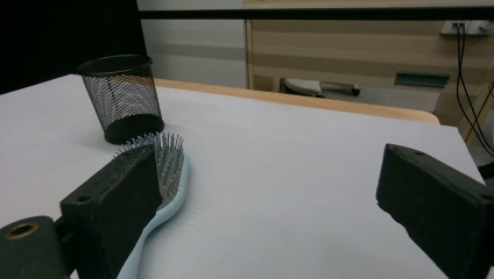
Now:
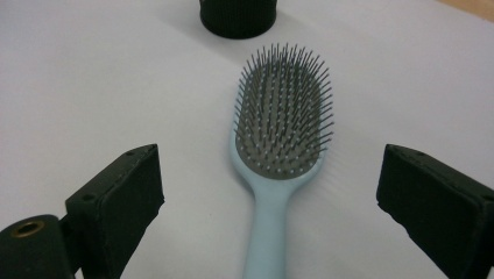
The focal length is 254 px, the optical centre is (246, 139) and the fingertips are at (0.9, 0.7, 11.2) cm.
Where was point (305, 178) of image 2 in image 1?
[164, 216]
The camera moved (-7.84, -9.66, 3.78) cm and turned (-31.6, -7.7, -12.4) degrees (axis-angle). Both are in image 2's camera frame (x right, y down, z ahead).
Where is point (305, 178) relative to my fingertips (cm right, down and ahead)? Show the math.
Match in image 1: (164, 216)
Lens distortion: small
With the camera's turn undone = (164, 216) rotated by (31.6, 7.7, 12.4) degrees = (202, 57)
Shift in y = 57 - 178 = -121 px
Pixels from centre = 57 - 139 = -82 px
Depth = (focal length * move down - pixels from centre * move ahead) / shift = (254 * (-9.66) - (-82) * 3.78) / (-121) = (-2453.64 - (-309.96)) / (-121) = -2143.68 / (-121) = 17.7 cm
Right of the camera = (x - centre x) * depth / focal length = (305 - 246) * 17.7 / 254 = 4.1 cm
Down from the camera = (y - centre y) * depth / focal length = (178 - 139) * 17.7 / 254 = 2.7 cm
From the fingertips = (right, down, depth) - fingertips = (4.1, 2.7, 17.7) - (0.9, 0.7, 11.2) = (3.2, 2.0, 6.5) cm
Between the fingers? no
